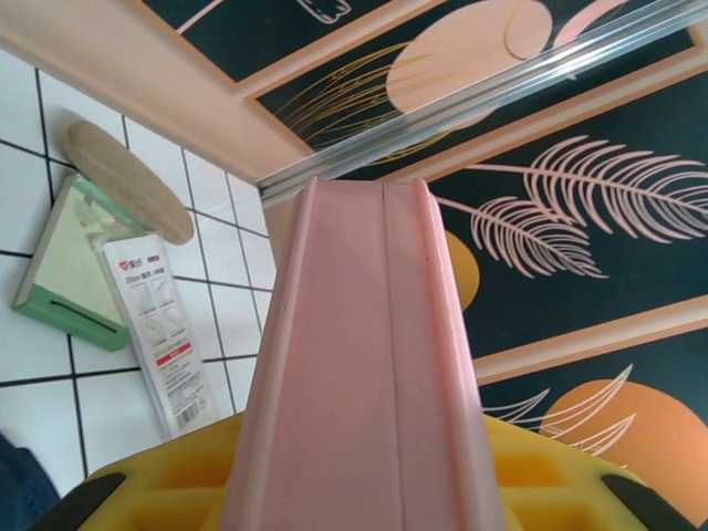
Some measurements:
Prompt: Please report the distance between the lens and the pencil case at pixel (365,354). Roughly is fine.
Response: Maybe 3 inches.

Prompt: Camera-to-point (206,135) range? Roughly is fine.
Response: Depth: 25 inches.

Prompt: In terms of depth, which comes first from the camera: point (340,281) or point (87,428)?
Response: Point (340,281) is nearer the lens.

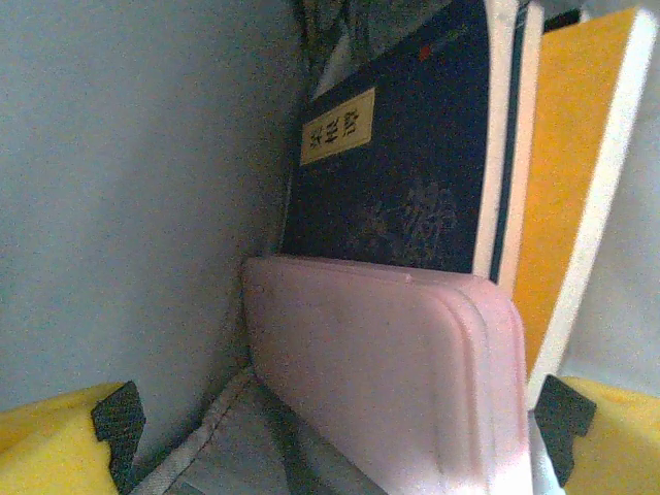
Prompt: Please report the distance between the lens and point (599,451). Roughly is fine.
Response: Maybe 3 inches.

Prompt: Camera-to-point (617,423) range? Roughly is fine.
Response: Depth: 3 inches.

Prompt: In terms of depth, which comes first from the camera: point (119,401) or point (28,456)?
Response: Point (28,456) is nearer the lens.

